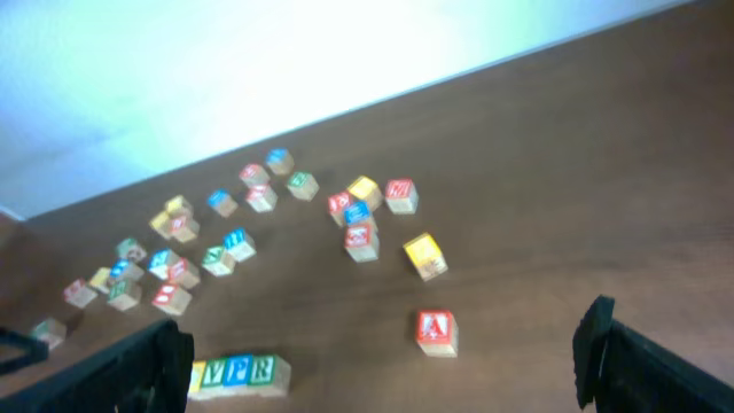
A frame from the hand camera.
### What's the depth of the spot at pixel (174, 264) in this frame in m? Return JSON.
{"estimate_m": 0.566}

### How far from the camera would you say the spot at pixel (88, 314) is in m? Return JSON.
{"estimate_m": 0.587}

### How far off is the spot at pixel (478, 115) from whoever took this picture in m? Return JSON.
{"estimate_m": 0.559}

### What's the distance from my viewpoint to the spot at pixel (364, 133) in m? Return JSON.
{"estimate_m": 0.639}

### Find the depth of the spot at pixel (208, 236). Use m. Return JSON.
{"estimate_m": 0.609}

### How far away does the spot at pixel (442, 316) sit from the point where this was shot in m? Return JSON.
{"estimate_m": 0.339}

